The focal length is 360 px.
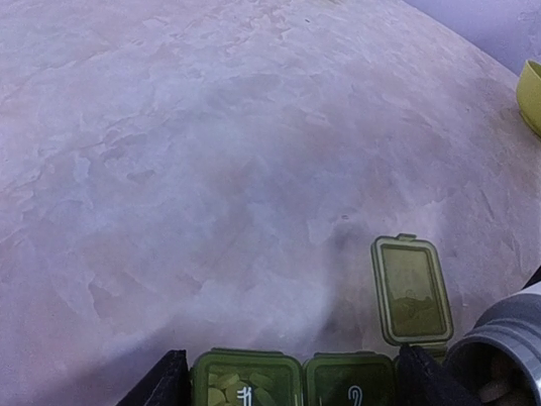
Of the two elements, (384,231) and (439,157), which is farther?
(439,157)

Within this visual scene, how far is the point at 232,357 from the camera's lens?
8.5 centimetres

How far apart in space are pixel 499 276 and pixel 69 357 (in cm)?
19.6

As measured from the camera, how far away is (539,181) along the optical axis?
0.768 feet

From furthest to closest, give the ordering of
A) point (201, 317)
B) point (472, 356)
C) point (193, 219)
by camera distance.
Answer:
1. point (193, 219)
2. point (201, 317)
3. point (472, 356)

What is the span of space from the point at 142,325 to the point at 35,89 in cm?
14.3

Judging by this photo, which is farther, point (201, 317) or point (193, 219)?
point (193, 219)

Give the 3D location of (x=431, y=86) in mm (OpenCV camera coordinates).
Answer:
(138, -100, 274)

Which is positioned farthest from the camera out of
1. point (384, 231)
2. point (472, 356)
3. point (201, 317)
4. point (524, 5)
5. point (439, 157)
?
point (524, 5)

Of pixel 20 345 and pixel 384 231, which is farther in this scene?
pixel 384 231

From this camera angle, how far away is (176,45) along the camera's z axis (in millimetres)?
213

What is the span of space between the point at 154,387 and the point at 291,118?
0.15 metres

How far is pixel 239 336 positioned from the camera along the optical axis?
0.12 metres

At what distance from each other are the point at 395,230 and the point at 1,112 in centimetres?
20.8

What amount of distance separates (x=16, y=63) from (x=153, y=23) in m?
0.10

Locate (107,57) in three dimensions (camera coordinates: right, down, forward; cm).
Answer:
(-10.1, -8.8, 19.0)

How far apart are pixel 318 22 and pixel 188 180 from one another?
0.23 metres

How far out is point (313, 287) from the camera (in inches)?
5.23

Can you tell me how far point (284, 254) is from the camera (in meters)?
0.14

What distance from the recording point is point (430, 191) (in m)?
0.19

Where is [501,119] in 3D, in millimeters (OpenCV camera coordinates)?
(216, -77, 281)

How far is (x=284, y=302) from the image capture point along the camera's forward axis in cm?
12.6

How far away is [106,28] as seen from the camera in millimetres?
210
